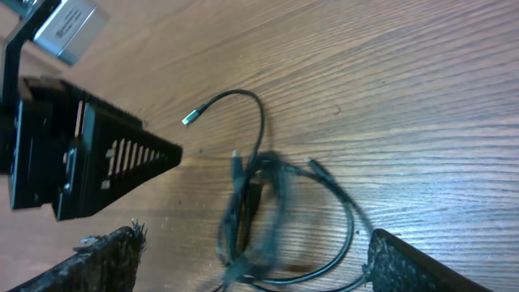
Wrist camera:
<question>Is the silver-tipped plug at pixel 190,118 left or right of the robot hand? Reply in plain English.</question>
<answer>To reach the silver-tipped plug at pixel 190,118, the hand has to go left.</answer>
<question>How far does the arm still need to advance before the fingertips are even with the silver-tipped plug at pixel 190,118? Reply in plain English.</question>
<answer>The forward distance from the fingertips along the tool axis to the silver-tipped plug at pixel 190,118 is 0.315 m.</answer>
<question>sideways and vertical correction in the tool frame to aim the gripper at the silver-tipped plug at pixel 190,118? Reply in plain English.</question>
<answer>The in-plane displacement from the gripper axis to the silver-tipped plug at pixel 190,118 amounts to 0.106 m left and 0.062 m down.</answer>
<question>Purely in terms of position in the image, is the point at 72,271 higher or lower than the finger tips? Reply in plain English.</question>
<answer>In the image, the point at 72,271 appears lower than the finger tips.</answer>
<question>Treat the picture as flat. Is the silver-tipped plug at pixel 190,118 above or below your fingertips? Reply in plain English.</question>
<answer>The silver-tipped plug at pixel 190,118 appears above the fingertips in the picture.</answer>
